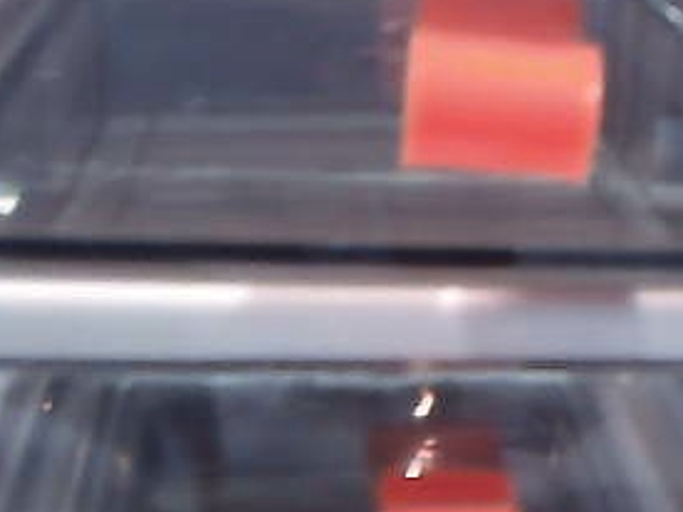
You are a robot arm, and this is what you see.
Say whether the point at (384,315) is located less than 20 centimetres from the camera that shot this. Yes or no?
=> yes
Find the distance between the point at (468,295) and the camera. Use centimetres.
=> 10.8 centimetres
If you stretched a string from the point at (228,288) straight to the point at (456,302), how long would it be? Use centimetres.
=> 2.1 centimetres
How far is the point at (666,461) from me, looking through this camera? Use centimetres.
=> 12.7 centimetres
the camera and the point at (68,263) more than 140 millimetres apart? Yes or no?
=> no
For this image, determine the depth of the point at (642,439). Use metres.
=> 0.126 metres
